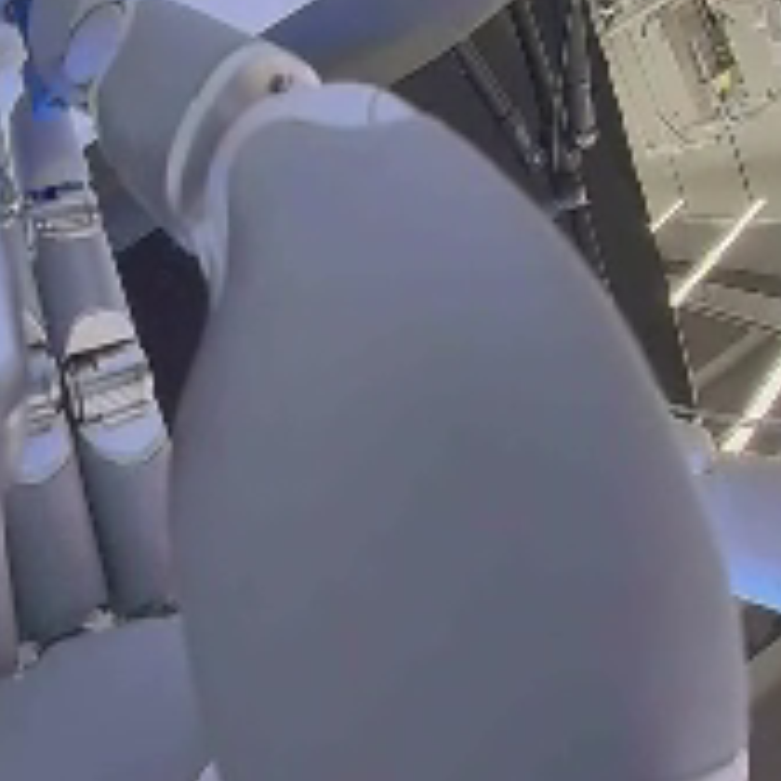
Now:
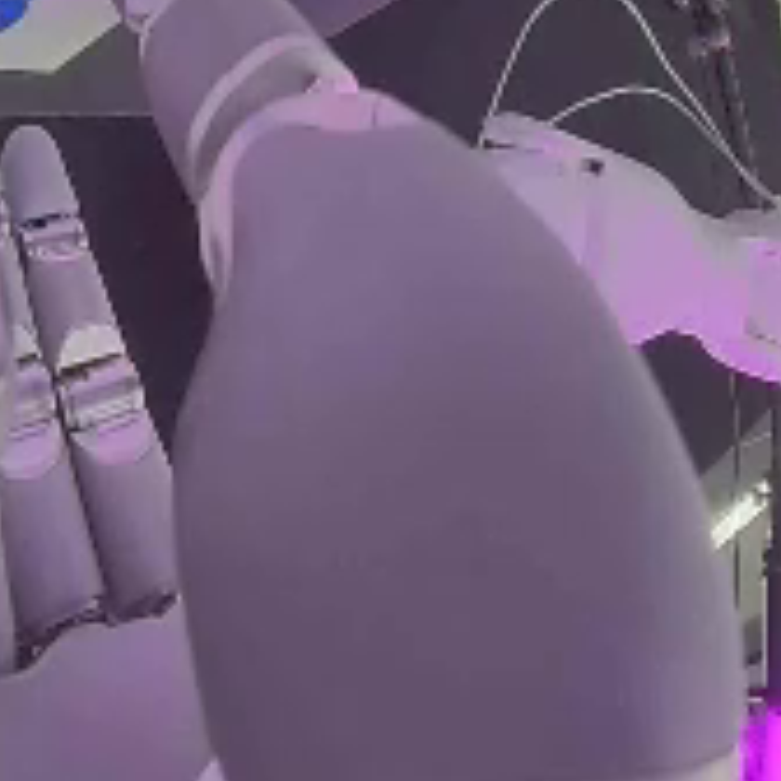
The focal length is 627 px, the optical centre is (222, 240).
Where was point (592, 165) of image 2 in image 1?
hidden
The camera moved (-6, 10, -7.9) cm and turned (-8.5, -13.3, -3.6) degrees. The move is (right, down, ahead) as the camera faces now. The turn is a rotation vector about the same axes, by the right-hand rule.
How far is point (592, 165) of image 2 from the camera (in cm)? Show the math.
In image 1: hidden, so can't triangulate
Depth by eye ≈ 35.8 cm
